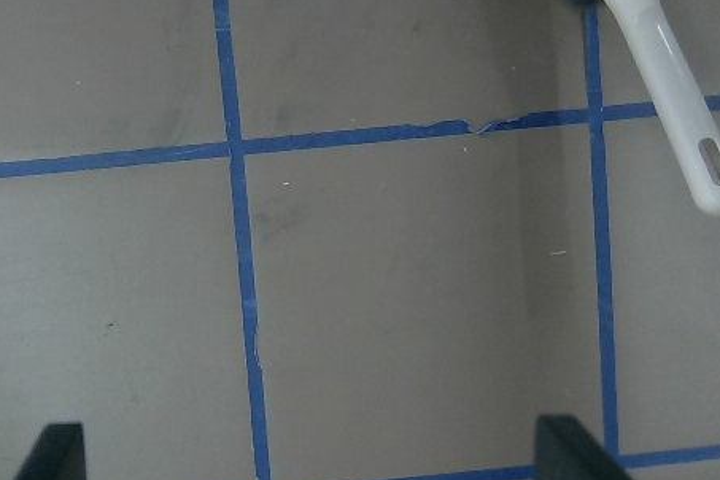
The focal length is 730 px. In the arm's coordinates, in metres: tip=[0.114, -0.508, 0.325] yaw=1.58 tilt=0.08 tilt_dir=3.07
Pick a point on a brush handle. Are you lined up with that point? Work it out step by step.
Brush handle: pixel (704, 161)
Where the gripper would land: (268, 247)
Gap right in the image ≈ 0.242 m
Gap up in the image ≈ 0.055 m
Image right, in the arm's axes = (cos(yaw), sin(yaw)) = (cos(1.58), sin(1.58)) = (-0.009, 1.000)
Image up, in the arm's axes = (-sin(yaw), cos(yaw)) = (-1.000, -0.009)
Move = gap right × image right + gap up × image up = 0.242 × (-0.009, 1.000) + 0.055 × (-1.000, -0.009) = (-0.057, 0.242) m
Target = tip + move = (0.114, -0.508) + (-0.057, 0.242) = (0.057, -0.266) m
Length of the move = √((-0.057)² + 0.242²) = 0.249 m
Lined up (within 0.02 m)? 0.249 ≥ 0.02, so no
